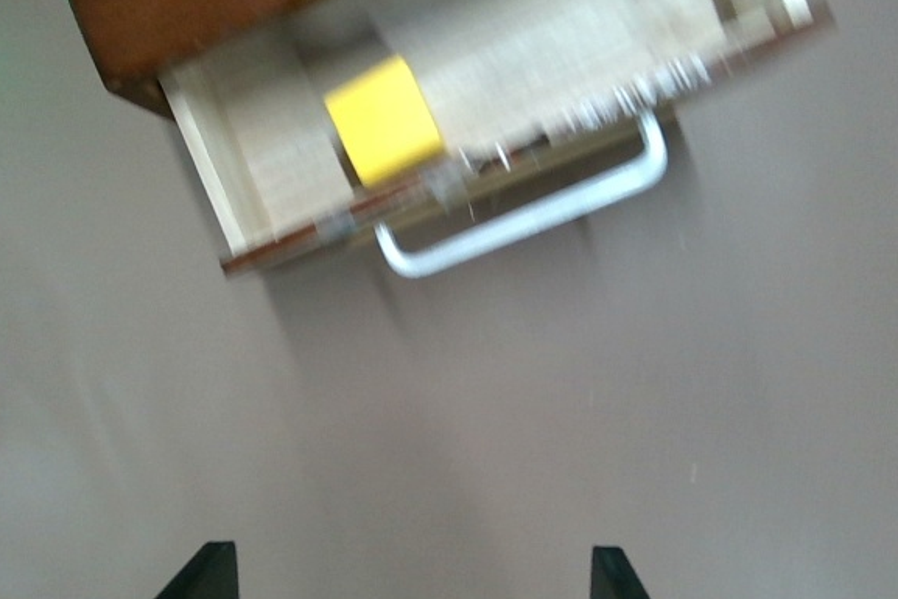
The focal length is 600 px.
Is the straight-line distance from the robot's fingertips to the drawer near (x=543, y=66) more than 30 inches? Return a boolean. False
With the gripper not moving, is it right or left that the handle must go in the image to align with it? Left
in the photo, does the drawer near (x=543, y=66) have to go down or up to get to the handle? Down
